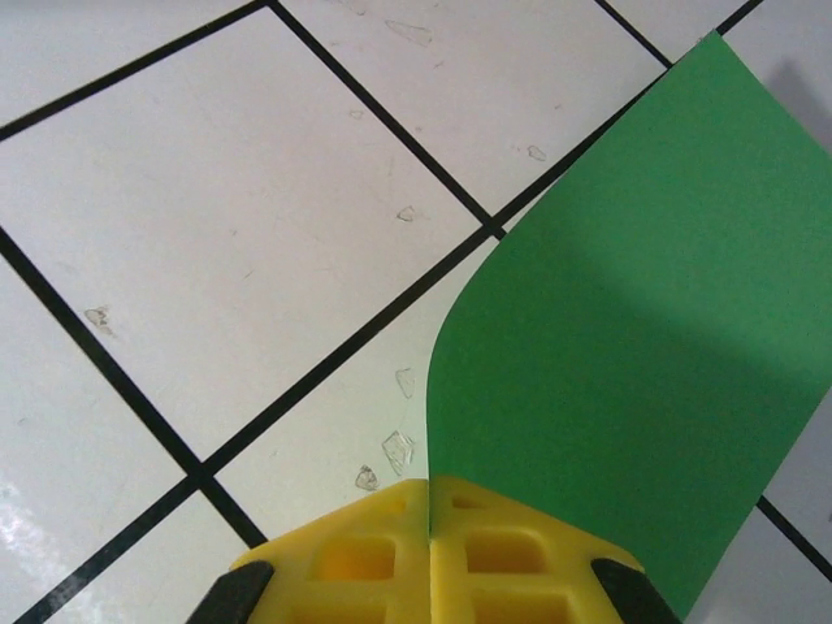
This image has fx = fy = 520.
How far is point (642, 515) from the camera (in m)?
0.127
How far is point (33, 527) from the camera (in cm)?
10.6
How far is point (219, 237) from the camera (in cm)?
13.3
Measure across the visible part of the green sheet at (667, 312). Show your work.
Actual span ≈ 10.1 cm
Opposite edges: (522, 221), (816, 406)
Span in the image = √((816 - 522)² + (406 - 221)²) = 347 px
